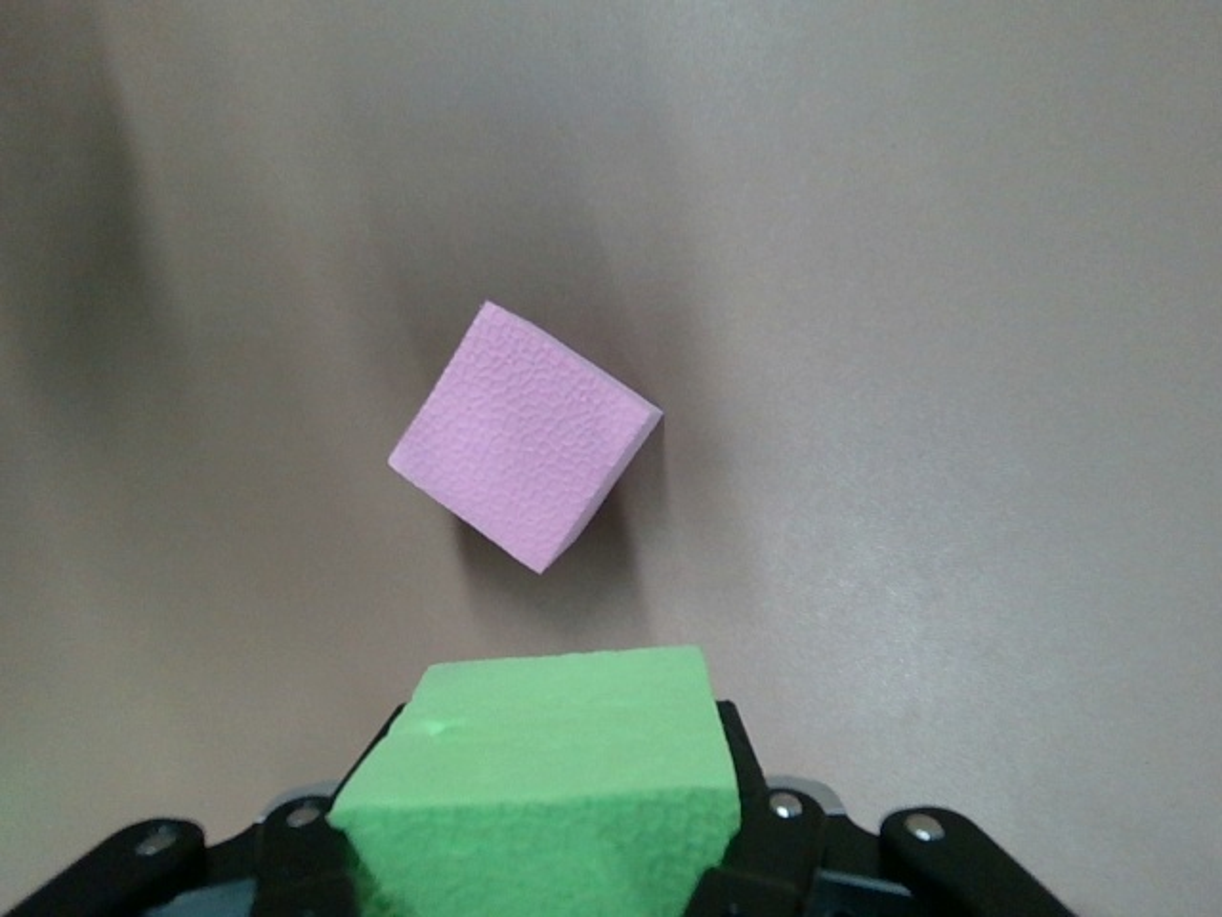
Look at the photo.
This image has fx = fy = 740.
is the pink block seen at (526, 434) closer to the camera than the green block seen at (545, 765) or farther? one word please farther
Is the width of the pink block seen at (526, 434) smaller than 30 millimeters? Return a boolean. false
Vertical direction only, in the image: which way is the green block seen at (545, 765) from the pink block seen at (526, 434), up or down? down
